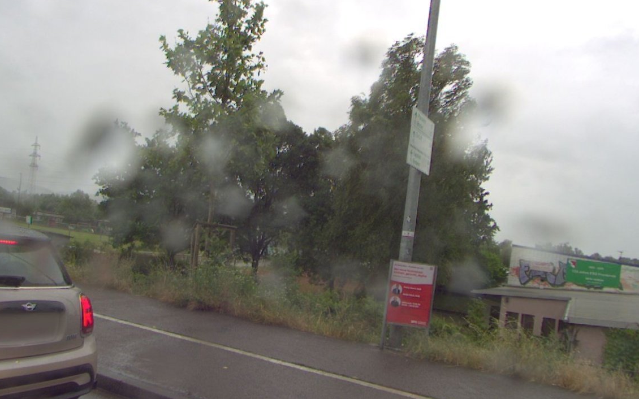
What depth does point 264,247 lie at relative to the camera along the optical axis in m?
42.8

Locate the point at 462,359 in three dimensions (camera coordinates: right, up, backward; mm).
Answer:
(1922, -2098, -7801)

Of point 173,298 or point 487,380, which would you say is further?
point 173,298

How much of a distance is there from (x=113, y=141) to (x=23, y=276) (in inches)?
1689

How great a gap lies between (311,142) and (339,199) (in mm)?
7981

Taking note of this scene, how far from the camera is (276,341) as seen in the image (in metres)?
7.58

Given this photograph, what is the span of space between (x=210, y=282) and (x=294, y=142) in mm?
33772

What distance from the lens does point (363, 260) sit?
3465 centimetres

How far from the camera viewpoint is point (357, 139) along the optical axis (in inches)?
1358

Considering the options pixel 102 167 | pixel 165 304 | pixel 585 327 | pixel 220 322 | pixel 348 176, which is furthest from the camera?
pixel 102 167

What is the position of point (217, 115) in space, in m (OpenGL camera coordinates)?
(-1.93, 1.54, -10.58)

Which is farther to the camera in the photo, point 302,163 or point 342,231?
point 302,163

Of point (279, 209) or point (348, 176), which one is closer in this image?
point (348, 176)

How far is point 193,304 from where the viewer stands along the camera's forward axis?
364 inches

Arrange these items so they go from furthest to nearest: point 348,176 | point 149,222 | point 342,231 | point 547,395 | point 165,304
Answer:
point 149,222 → point 342,231 → point 348,176 → point 165,304 → point 547,395

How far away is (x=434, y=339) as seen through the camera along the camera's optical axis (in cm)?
857

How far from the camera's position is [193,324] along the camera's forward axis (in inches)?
312

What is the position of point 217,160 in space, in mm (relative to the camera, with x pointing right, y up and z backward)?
(-2098, 773, -11363)

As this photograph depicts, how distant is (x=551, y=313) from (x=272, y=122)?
30433 mm

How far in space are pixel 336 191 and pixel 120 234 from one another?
20538mm

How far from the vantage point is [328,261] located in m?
36.8

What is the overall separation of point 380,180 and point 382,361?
2608 cm

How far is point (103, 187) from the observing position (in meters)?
41.9
